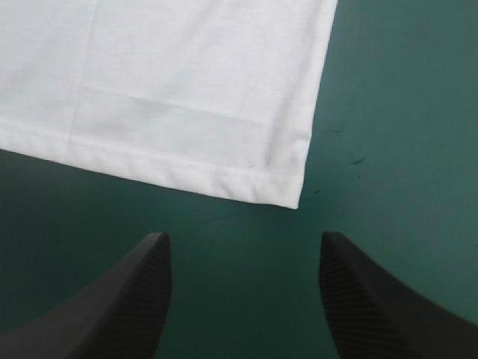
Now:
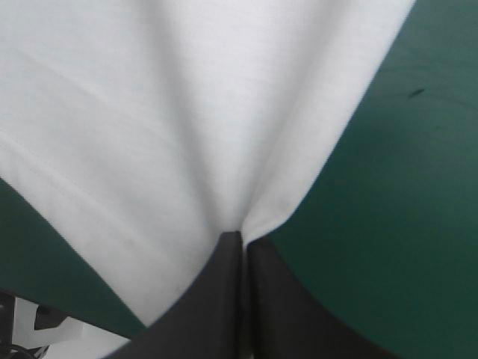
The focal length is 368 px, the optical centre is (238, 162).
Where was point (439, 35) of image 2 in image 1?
[326, 160]
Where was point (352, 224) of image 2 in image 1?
[288, 281]
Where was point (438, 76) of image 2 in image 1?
[329, 183]
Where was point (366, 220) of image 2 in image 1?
[296, 278]
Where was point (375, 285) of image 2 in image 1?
[307, 329]
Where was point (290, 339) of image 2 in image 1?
on the gripper
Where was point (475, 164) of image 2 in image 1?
[359, 237]
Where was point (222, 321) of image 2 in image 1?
on the gripper
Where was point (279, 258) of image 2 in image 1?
on the gripper
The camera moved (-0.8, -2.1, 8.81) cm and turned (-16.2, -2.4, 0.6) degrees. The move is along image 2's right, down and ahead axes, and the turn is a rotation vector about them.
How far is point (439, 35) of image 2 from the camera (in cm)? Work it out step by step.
Same point in image 1: (326, 160)
Lens distortion: small
Without the rotation = (326, 160) rotated by (16.2, 2.4, -0.6) degrees = (346, 51)
Shift in x = 346 - 439 = -93 px
Pixels from centre = 346 - 238 = 108 px
Depth = (focal length * move right - pixels from centre * move ahead) / shift = (368 * (-0.8) - 108 * 8.81) / (-93) = (-294.4 - 951.48) / (-93) = -1245.88 / (-93) = 13.4 cm
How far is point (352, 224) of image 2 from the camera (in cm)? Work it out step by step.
Same point in image 1: (288, 281)
Lens distortion: small
Without the rotation = (288, 281) rotated by (16.2, 2.4, -0.6) degrees = (302, 173)
Shift in y = 173 - 224 = -51 px
Pixels from centre = 173 - 162 = 11 px
Depth = (focal length * move down - pixels from centre * move ahead) / shift = (368 * (-2.1) - 11 * 8.81) / (-51) = (-772.8 - 96.91) / (-51) = -869.71 / (-51) = 17.1 cm
